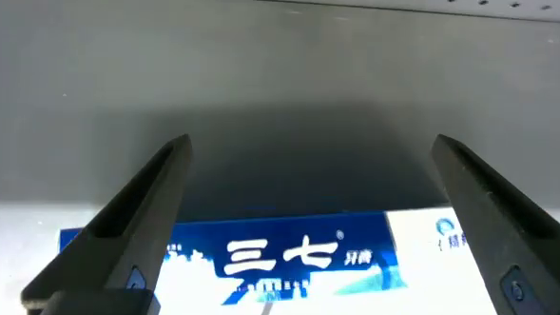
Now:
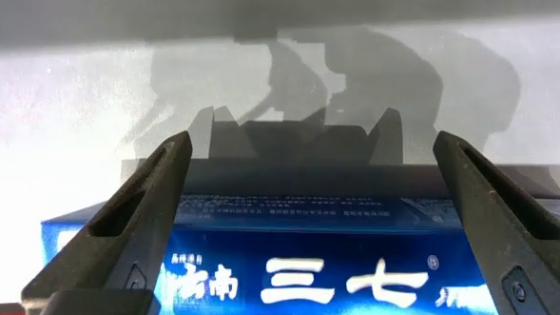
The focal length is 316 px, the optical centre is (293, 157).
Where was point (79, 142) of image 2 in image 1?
hidden
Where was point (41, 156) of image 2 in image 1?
[11, 298]
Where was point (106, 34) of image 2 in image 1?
[91, 197]
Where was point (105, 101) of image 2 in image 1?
hidden
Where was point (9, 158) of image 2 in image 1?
out of view
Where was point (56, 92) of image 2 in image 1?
[38, 242]
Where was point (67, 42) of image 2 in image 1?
[56, 201]
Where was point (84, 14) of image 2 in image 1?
[75, 180]
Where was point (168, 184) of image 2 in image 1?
on the gripper
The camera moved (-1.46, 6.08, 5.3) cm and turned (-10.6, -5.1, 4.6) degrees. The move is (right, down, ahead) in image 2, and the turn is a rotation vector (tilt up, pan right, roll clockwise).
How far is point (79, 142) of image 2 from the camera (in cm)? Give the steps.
Same point in image 1: hidden, so can't triangulate
Estimated depth ~ 16.4 cm
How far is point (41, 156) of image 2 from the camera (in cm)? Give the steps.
Same point in image 1: (11, 298)
Lens distortion: small
Corrected for the turn = (11, 298) rotated by (10.6, 5.1, -4.6) degrees = (82, 244)
Disparity in y = 244 - 156 = 88 px
Pixels from centre = 244 - 157 = 87 px
Depth = (focal length * move down - pixels from centre * move ahead) / disparity = (316 * 6.08 - 87 * 5.3) / 88 = (1921.28 - 461.1) / 88 = 1460.18 / 88 = 16.6 cm
